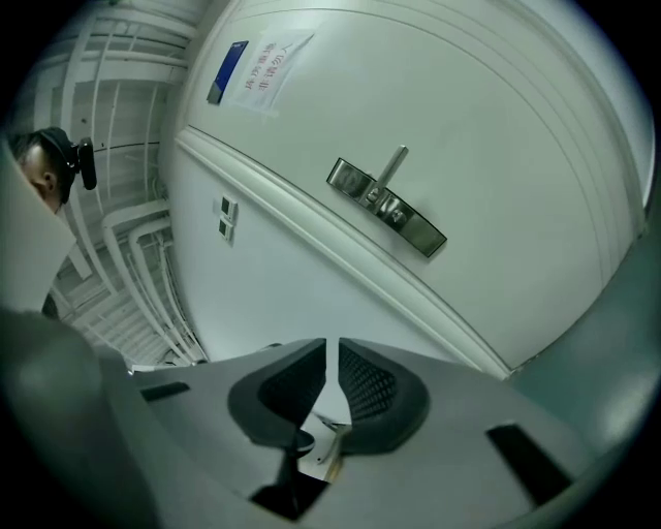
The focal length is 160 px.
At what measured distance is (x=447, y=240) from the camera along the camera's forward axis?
33.5 cm

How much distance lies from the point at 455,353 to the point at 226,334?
1.56m

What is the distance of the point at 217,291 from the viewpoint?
0.86 metres

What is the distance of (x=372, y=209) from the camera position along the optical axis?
359 mm

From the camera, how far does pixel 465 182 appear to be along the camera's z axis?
10.45 inches

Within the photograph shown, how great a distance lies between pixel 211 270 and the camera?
79.0 centimetres

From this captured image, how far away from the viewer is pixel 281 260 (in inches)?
21.35

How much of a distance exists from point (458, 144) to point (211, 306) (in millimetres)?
1583

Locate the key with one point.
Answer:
[322,441]

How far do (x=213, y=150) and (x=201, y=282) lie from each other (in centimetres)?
89.4

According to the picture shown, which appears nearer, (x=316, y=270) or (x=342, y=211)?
(x=342, y=211)

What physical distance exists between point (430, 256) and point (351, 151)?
0.33m

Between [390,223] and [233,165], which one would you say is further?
[233,165]

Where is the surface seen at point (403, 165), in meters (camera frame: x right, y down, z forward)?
(0.158, -0.218, 0.302)

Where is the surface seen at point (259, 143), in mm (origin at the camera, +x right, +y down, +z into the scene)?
(-224, -367, 384)

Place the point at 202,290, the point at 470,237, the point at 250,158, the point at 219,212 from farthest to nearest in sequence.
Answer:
the point at 202,290, the point at 219,212, the point at 250,158, the point at 470,237

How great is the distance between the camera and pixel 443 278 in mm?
378

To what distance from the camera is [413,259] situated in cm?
38.8
